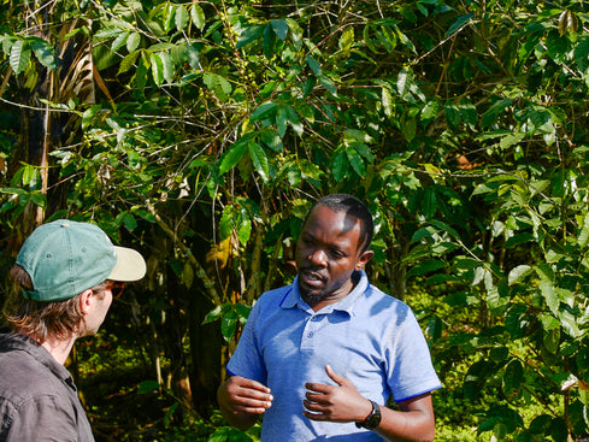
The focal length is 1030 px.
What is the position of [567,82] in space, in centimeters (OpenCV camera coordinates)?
(88, -45, 331)

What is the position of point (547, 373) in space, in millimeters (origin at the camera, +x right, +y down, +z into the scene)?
(765, 462, 3111)

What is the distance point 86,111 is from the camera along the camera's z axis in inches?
149

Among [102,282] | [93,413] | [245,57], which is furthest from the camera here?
[93,413]

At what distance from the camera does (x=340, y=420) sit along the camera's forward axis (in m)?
2.60

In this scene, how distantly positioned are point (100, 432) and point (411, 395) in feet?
13.8

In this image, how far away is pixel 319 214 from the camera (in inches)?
114

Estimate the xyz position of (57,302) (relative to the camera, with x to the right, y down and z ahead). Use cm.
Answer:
(-51, 18, 224)

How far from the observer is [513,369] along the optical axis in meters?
3.01

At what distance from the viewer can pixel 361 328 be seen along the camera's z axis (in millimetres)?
2848

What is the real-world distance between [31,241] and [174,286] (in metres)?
4.05

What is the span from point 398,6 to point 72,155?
4.18 ft

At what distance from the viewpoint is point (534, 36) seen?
9.84 feet

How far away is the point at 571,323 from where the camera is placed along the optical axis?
2.83 m

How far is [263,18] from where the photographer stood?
158 inches

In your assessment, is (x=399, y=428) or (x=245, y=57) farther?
(x=245, y=57)

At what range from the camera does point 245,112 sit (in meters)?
3.32

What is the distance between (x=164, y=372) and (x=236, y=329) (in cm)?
341

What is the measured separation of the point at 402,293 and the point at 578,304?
1.76m

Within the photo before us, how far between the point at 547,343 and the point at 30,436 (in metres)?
1.51

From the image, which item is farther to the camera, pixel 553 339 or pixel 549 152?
pixel 549 152

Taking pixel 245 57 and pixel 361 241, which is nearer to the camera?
pixel 361 241

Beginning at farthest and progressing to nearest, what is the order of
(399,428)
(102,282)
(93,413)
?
1. (93,413)
2. (399,428)
3. (102,282)
